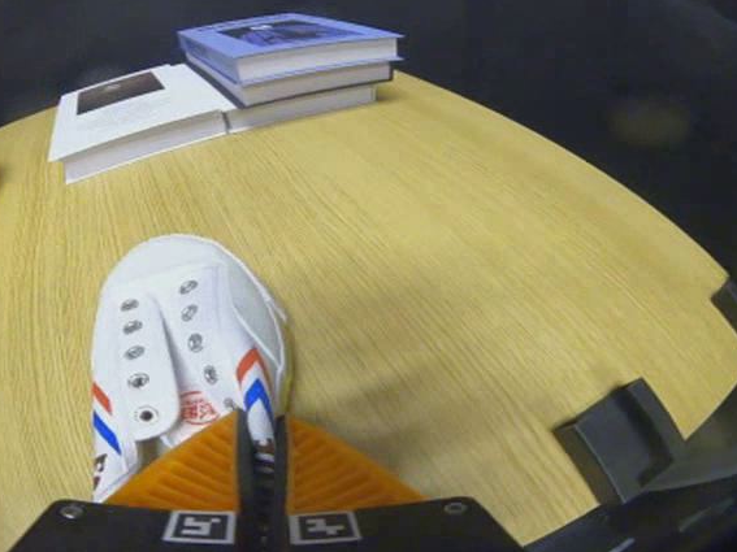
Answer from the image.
From where the picture was taken, the white sneaker seen at (182, 353) is about 14.4 centimeters away.
distance from the white sneaker seen at (182, 353) to the wooden table seen at (462, 269) is roughly 16.2 centimeters
The surface at (124, 453) lies at roughly 10.8 centimeters from the camera.
From the camera's viewpoint, the farther of the surface at (385, 348) and the wooden table seen at (462, 269) is the wooden table seen at (462, 269).
Between the surface at (346, 538) and the surface at (302, 311), the more distant from the lens is the surface at (302, 311).
The distance between the lens and the surface at (51, 177) is 31.5 centimeters.
From where the picture was taken, the surface at (89, 259) is about 24.4 centimeters away.
